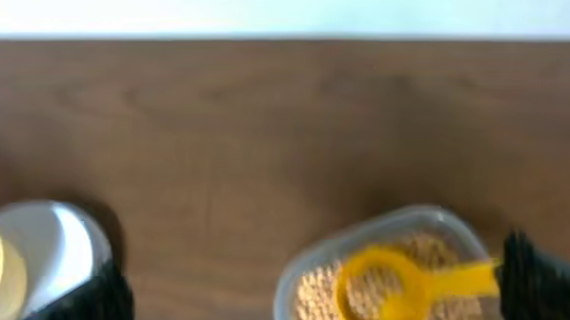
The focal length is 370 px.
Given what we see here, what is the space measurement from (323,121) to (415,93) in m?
0.118

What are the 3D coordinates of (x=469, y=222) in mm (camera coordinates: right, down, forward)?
(179, 61, 355)

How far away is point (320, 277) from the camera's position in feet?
0.928

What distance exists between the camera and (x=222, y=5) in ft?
1.514

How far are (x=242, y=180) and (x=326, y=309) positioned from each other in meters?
0.168

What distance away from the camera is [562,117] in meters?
0.408

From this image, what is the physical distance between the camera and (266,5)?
0.455 m

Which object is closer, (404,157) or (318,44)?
(404,157)

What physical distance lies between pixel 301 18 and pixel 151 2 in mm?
188

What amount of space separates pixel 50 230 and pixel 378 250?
0.926 ft

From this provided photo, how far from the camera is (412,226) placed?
0.285 meters

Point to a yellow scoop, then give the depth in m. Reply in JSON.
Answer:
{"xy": [380, 289], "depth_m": 0.281}

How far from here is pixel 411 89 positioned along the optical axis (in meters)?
0.443

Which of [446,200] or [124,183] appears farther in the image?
[124,183]

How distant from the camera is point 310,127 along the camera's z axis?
1.390ft

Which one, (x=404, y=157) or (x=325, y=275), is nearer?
(x=325, y=275)

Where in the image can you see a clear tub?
(289, 289)

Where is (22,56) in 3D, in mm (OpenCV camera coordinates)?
(-355, -140, 514)

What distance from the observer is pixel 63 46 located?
0.518m
